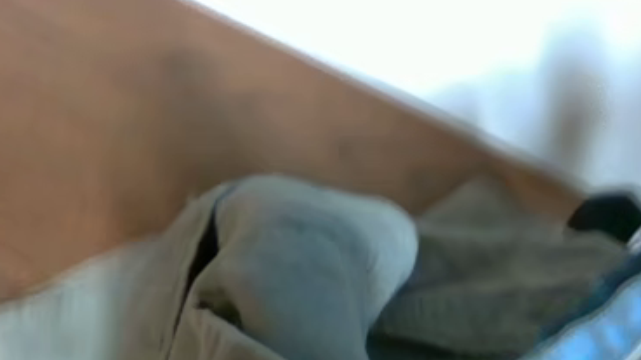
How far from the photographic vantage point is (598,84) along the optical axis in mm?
619

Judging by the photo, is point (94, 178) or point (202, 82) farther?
point (202, 82)

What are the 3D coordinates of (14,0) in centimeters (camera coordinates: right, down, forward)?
(-29.5, -17.2, 52.0)

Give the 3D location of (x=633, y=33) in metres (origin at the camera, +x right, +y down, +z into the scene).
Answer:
(0.303, -0.142, 0.560)

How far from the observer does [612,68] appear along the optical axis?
1.966ft

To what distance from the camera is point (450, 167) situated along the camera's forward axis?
0.683 meters

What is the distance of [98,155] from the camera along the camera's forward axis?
489 mm

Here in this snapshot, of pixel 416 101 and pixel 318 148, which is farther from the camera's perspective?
pixel 416 101

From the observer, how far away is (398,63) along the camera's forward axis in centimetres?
64.4

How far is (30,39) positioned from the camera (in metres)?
0.510

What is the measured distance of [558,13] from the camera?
55.6 centimetres

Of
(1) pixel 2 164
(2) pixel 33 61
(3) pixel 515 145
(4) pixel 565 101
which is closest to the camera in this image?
(1) pixel 2 164

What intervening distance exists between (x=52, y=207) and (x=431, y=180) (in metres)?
0.405

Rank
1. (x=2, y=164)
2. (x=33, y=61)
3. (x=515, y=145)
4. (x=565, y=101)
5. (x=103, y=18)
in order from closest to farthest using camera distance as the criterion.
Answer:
(x=2, y=164) < (x=33, y=61) < (x=103, y=18) < (x=565, y=101) < (x=515, y=145)

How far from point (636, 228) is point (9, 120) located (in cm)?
74.4

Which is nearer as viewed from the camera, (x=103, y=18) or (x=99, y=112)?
(x=99, y=112)

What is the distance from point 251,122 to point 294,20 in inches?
5.11

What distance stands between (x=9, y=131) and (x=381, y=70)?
0.395m

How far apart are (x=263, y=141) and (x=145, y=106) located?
0.401 ft

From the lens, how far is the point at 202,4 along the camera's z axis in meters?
0.620

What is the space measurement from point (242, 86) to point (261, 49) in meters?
0.061

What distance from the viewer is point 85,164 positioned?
18.89 inches

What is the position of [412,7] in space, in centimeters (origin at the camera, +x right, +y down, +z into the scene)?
(9.3, -17.6, 57.9)
